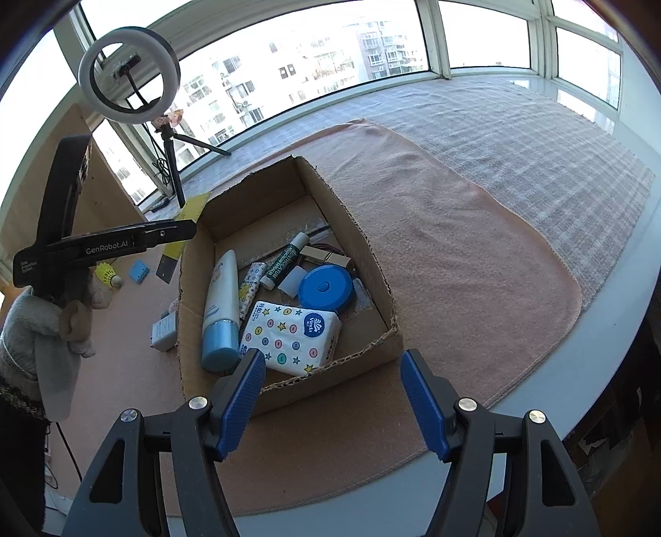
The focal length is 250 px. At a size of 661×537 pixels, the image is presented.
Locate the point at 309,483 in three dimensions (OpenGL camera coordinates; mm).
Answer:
(-18, -154, -155)

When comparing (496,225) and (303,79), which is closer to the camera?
(496,225)

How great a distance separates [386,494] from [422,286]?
7.04 inches

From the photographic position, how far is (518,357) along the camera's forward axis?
16.0cm

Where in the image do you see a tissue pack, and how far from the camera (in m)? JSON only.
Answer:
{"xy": [291, 335], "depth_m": 0.188}

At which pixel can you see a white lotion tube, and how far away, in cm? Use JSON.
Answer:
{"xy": [221, 306], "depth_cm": 20.8}

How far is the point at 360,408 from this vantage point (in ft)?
0.591

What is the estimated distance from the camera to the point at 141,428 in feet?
0.182

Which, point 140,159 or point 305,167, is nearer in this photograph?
point 305,167

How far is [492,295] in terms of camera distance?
194mm

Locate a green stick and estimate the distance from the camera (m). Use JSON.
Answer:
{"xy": [285, 260], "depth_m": 0.259}

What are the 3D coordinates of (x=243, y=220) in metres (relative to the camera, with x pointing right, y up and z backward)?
(-0.121, 0.090, -0.327)

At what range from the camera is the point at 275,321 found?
19.8 centimetres

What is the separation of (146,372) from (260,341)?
0.214m

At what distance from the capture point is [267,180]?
301mm

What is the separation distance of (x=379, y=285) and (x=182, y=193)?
1.646 feet

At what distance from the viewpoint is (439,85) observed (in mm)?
515

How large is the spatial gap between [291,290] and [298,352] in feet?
0.253

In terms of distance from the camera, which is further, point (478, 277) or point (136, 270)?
point (136, 270)

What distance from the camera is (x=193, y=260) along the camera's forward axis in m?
0.262
